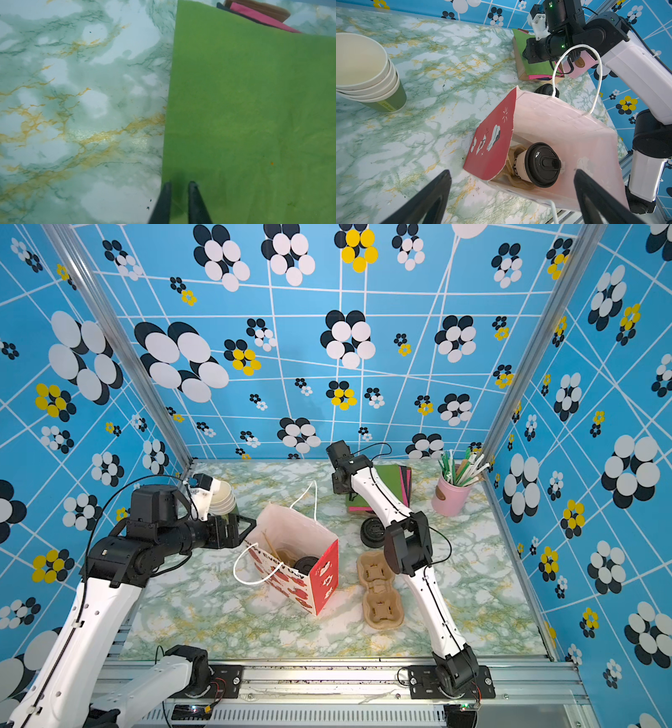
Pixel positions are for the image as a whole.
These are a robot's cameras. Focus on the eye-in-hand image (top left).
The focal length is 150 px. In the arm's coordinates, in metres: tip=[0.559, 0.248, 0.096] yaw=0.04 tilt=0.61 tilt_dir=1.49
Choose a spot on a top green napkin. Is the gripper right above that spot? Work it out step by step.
Top green napkin: at (274, 124)
Where the gripper would land: (176, 183)
Error right in the image ≈ 0.077 m
Error up in the image ≈ 0.037 m
Image right, in the arm's axes = (cos(yaw), sin(yaw)) = (cos(0.04), sin(0.04)) = (0.999, 0.040)
Image up, in the arm's axes = (-sin(yaw), cos(yaw)) = (-0.040, 0.999)
Move = error right * image right + error up * image up = 0.077 * (0.999, 0.040) + 0.037 * (-0.040, 0.999) = (0.075, 0.040) m
Goal = tip + move = (0.559, 0.248) + (0.075, 0.040) = (0.634, 0.288) m
Length of the move = sqrt(0.075^2 + 0.040^2) = 0.085 m
Lined up (within 0.02 m)? 0.085 >= 0.02, so no
